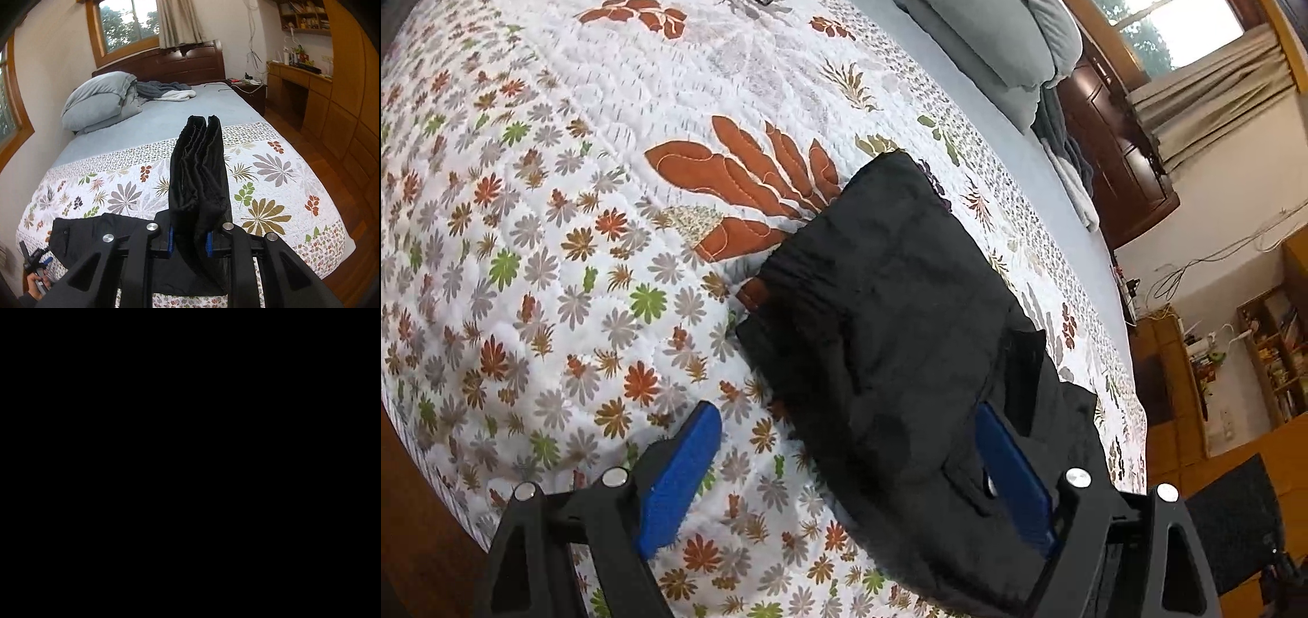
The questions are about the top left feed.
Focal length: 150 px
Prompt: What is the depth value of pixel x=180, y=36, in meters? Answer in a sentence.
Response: From the lens, pixel x=180, y=36 is about 1.228 m away.

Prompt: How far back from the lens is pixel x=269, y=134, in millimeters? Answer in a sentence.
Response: From the lens, pixel x=269, y=134 is about 655 mm away.

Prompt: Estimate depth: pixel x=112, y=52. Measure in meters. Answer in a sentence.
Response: In camera coordinates, pixel x=112, y=52 has a depth of 1.388 m.

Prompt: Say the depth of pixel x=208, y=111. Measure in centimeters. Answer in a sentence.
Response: From the viewpoint of this photo, pixel x=208, y=111 is 98.6 cm away.

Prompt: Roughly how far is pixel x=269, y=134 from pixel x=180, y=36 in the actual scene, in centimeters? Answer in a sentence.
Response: The distance from pixel x=269, y=134 to pixel x=180, y=36 is 153.7 cm.

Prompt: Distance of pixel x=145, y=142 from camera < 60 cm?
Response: no

